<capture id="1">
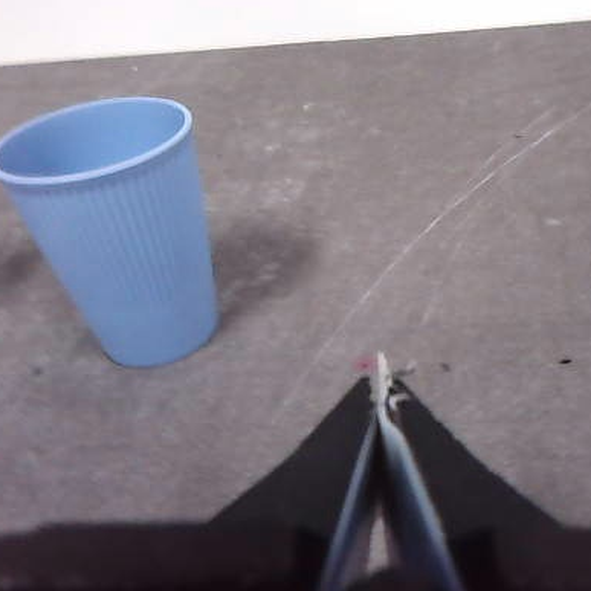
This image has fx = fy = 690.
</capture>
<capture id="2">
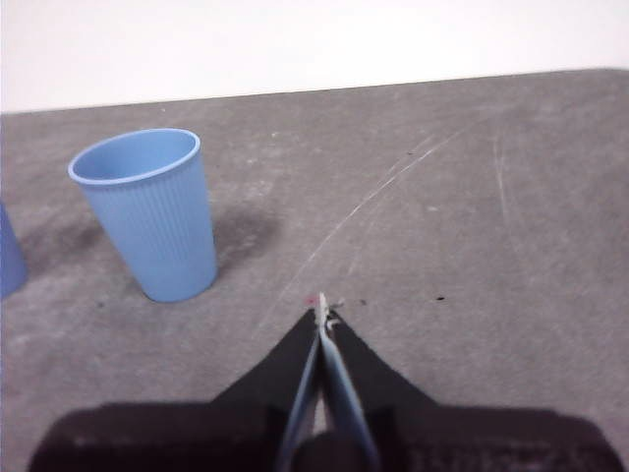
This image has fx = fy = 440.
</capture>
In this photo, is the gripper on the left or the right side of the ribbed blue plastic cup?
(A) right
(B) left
(A)

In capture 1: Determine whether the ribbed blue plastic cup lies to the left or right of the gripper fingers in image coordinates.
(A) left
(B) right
(A)

